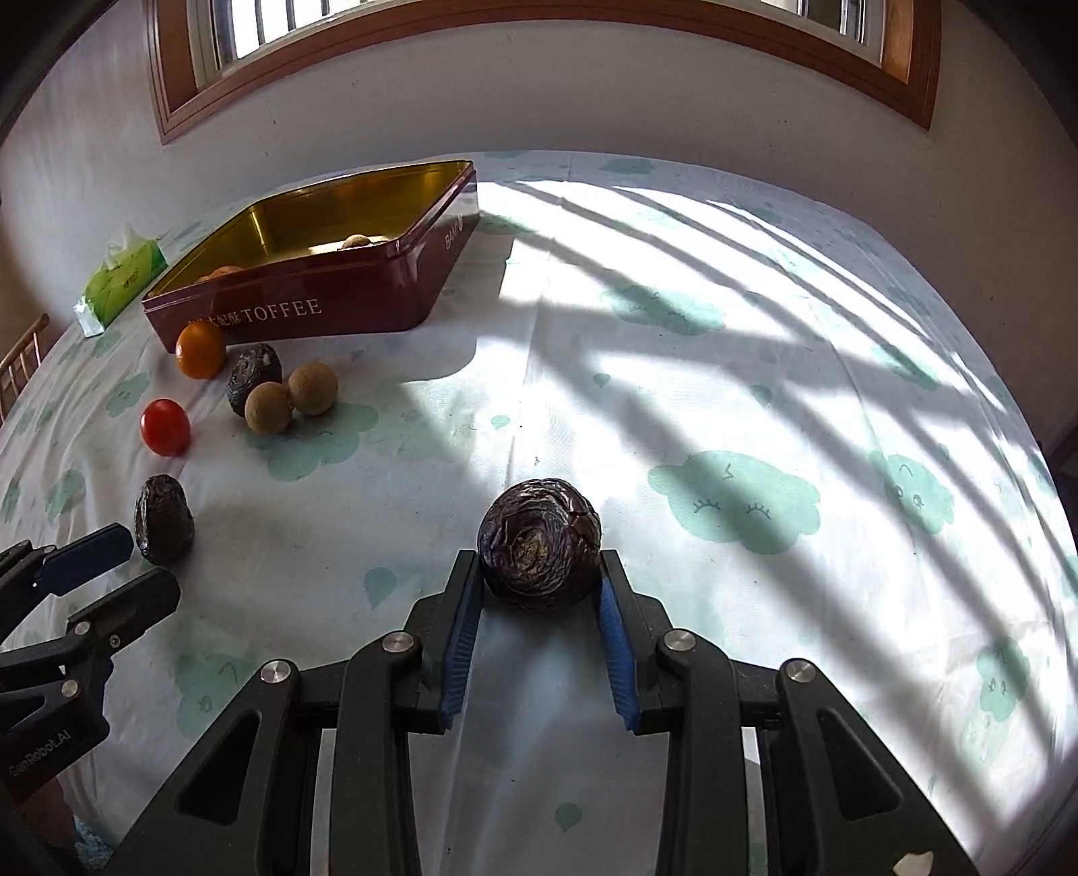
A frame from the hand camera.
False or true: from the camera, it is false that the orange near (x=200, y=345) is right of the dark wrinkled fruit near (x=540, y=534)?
true

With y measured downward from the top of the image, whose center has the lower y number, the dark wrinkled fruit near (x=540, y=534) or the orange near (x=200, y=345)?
the orange

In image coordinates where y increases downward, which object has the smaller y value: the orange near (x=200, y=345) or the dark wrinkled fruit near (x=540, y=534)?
the orange

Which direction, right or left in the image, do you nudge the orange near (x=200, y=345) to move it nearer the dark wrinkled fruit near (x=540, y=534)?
right

